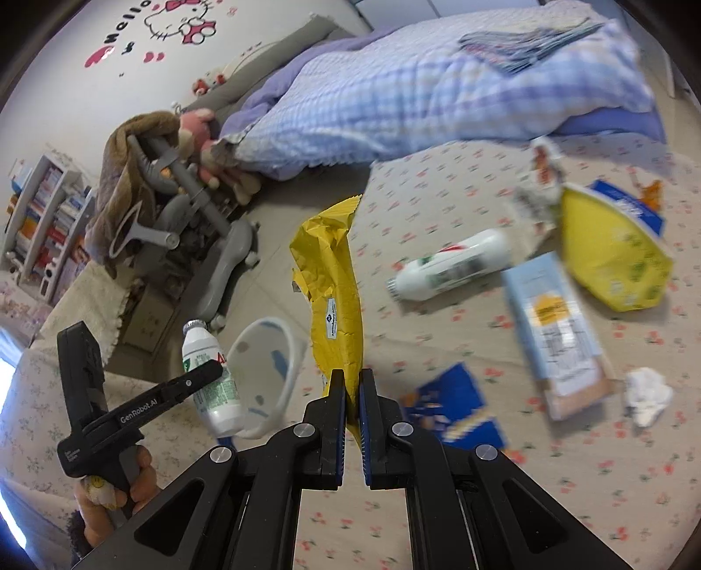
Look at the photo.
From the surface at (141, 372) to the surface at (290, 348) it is 167.6 centimeters.
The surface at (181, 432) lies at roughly 59.1 centimeters from the camera.
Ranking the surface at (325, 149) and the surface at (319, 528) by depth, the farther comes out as the surface at (325, 149).
